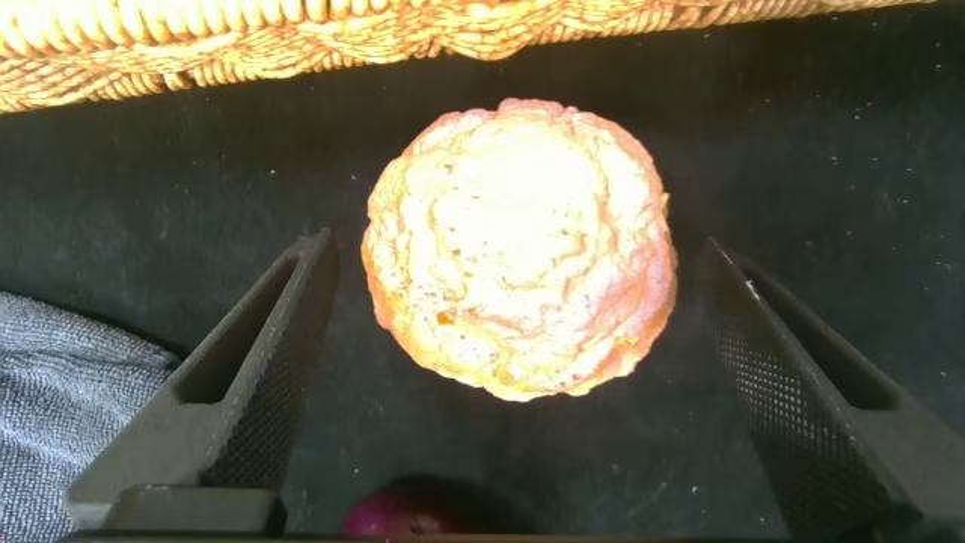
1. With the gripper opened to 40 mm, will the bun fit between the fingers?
No
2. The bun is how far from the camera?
Around 92 mm.
